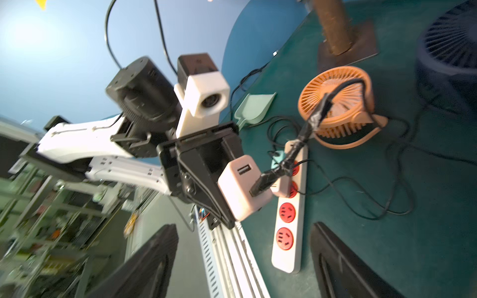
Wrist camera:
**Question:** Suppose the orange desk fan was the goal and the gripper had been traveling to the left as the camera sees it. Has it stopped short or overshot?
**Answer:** Overshot

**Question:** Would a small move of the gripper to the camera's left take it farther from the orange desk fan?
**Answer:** Yes

